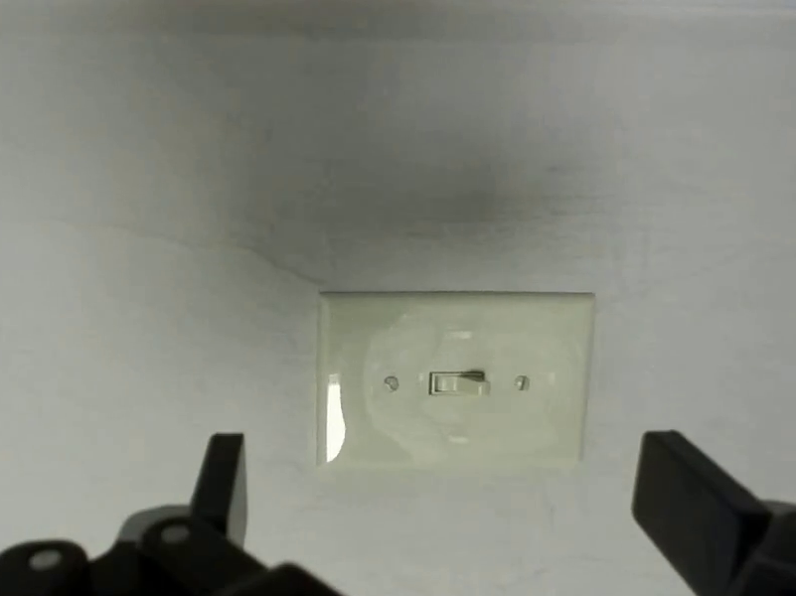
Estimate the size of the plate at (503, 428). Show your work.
True size ≈ 12.3 cm
Edges: (318, 382), (588, 382)
Size in the image = 588 − 318 = 270 px
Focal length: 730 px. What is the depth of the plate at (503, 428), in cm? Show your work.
Depth = focal length × true size ÷ size in the image = 730 × 12.3 ÷ 270 = 33.3 cm
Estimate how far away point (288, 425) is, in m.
0.326
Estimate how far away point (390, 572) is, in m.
0.344
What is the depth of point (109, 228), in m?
0.305
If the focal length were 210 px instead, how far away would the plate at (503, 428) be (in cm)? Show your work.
Depth = focal length × true size ÷ size in the image = 210 × 12.3 ÷ 270 = 9.6 cm
